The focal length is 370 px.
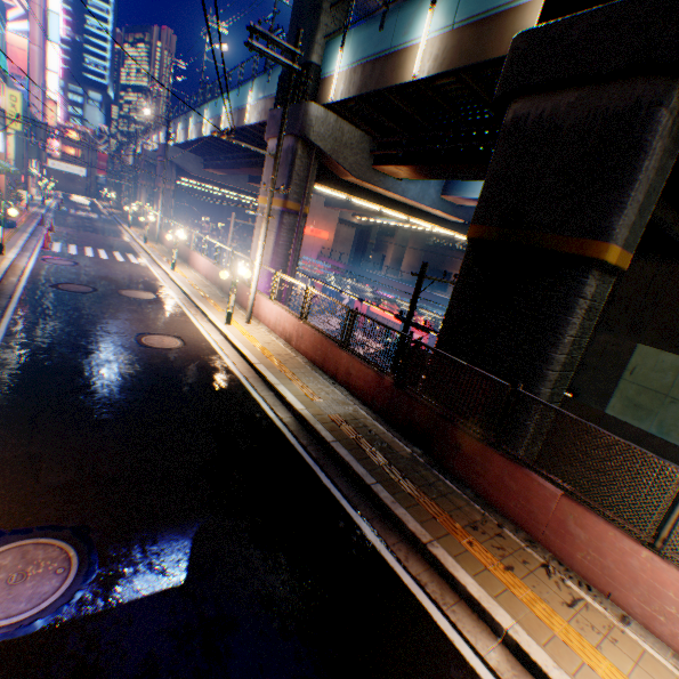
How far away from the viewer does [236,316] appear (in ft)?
49.7

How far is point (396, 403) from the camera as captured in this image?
8.70 m

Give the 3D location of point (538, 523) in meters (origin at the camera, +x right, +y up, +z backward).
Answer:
(3.31, -3.06, -5.97)

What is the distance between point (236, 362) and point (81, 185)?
86.8 meters

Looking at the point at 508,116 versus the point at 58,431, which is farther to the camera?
the point at 508,116

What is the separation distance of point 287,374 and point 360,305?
36325 millimetres

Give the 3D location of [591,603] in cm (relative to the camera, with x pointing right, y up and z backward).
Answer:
(358, -374, -506)

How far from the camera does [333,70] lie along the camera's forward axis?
1570 cm

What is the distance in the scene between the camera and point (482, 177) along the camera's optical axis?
1540 centimetres

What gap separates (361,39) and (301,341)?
39.1 ft

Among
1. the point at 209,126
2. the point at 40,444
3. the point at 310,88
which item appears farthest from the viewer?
the point at 209,126

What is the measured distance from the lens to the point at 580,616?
15.7ft

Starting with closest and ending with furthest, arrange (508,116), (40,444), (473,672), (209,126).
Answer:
(473,672), (40,444), (508,116), (209,126)

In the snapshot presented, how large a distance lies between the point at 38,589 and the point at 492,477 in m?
6.63

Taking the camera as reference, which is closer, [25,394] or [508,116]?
[25,394]

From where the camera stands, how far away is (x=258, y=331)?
13865 millimetres

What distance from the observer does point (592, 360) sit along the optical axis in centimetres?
1512

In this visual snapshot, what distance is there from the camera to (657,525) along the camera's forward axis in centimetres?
1315

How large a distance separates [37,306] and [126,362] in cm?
487

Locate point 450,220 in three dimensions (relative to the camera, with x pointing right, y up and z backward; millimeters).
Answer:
(7571, 8074, -25032)

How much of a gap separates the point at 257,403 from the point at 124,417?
2790mm

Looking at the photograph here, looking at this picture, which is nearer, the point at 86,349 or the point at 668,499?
the point at 668,499

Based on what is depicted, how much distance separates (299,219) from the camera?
17.9 m
